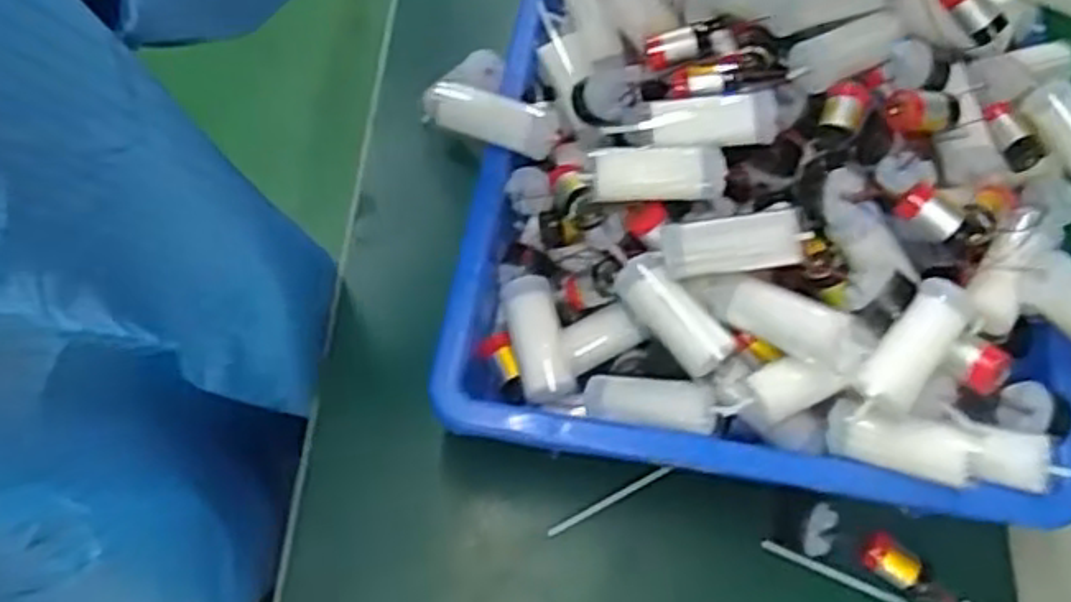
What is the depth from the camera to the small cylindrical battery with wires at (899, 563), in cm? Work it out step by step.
Opposite edges: (864, 542), (926, 589)
Actual size across the view ≈ 3.1 cm
Size in the image = √((926 − 864)² + (589 − 542)²) = 78 px
Focal length ≈ 960 px
Distance from the camera = focal length × actual size ÷ size in the image = 960 × 3.1 ÷ 78 = 38.2 cm
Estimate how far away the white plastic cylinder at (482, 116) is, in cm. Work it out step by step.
Opposite edges: (422, 97), (558, 139)
Actual size across the view ≈ 5.9 cm
Size in the image = √((558 − 422)² + (139 − 97)²) = 142 px
Distance from the camera = focal length × actual size ÷ size in the image = 960 × 5.9 ÷ 142 = 39.9 cm
